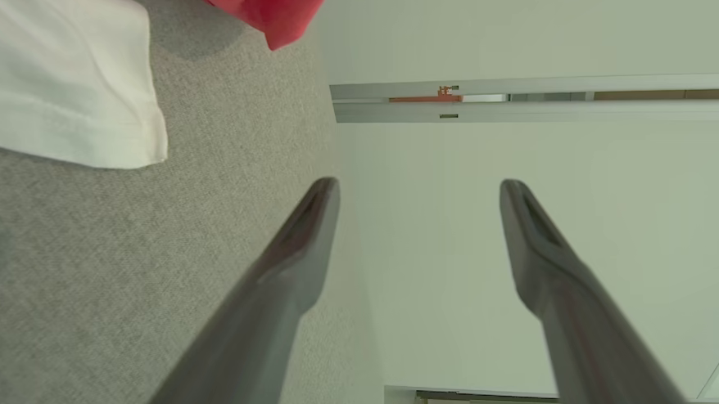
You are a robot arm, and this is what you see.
The camera is separated from the garment near 23,35 by 112 mm.
The camera is separated from the point at 550,117 by 706 mm.
The camera is separated from the point at 703,329 by 945 mm.
The camera is separated from the point at 425,298 by 1076 mm.
